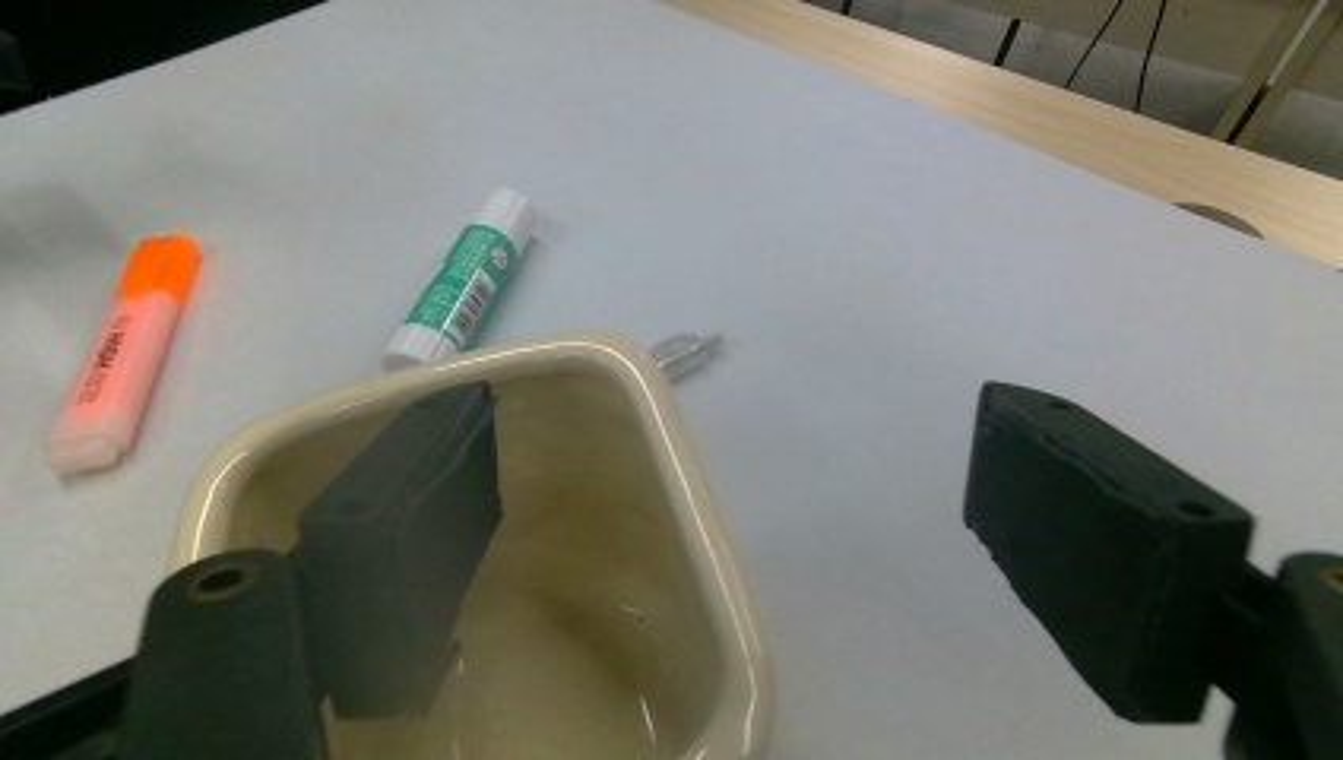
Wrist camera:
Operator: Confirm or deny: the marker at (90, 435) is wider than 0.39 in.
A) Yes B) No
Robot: A
